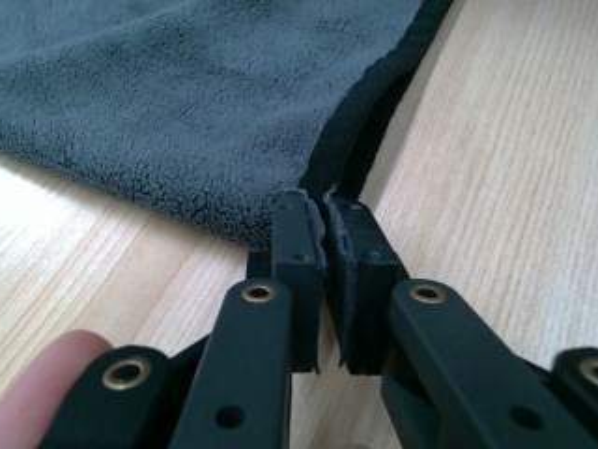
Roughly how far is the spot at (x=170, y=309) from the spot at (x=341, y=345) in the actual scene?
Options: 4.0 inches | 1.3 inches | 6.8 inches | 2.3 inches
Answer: 2.3 inches
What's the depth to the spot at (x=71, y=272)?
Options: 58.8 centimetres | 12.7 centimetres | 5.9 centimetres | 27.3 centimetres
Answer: 12.7 centimetres
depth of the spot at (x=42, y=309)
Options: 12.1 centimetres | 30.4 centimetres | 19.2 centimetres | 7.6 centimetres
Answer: 12.1 centimetres
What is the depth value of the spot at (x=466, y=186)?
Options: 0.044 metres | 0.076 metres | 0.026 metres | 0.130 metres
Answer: 0.130 metres
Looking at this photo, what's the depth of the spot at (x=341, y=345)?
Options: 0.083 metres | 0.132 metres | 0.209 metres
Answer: 0.083 metres
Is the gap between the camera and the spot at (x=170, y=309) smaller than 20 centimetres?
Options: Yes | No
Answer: Yes
